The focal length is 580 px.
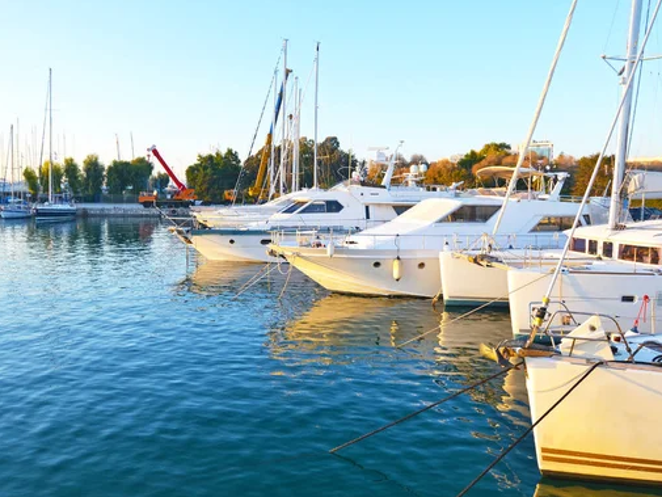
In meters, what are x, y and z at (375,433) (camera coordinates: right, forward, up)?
(0.64, 8.34, -2.66)

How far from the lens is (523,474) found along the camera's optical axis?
7.32 meters

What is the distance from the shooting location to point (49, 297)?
62.6 ft

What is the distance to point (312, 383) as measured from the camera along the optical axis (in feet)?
35.1

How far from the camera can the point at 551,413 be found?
22.2ft

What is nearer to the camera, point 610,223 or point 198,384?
point 198,384

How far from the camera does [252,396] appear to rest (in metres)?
9.96

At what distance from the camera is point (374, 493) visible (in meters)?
6.87

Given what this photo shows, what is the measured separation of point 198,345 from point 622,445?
361 inches

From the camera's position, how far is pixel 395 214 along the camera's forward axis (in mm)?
26255

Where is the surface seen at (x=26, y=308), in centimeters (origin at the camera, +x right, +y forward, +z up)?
(-922, 1713, -183)

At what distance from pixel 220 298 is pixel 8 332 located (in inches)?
264

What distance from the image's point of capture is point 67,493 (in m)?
6.69

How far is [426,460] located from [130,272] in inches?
798

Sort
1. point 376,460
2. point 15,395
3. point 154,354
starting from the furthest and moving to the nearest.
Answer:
point 154,354
point 15,395
point 376,460

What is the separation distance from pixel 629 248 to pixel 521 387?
540 cm

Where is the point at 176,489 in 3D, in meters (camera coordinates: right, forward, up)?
(-1.86, 6.86, -2.90)

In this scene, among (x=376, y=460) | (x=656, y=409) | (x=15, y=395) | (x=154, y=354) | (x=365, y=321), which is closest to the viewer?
(x=656, y=409)

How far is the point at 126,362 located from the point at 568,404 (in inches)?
341

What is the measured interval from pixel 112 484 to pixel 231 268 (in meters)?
19.4

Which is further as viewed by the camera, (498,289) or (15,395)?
(498,289)

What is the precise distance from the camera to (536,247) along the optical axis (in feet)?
60.5
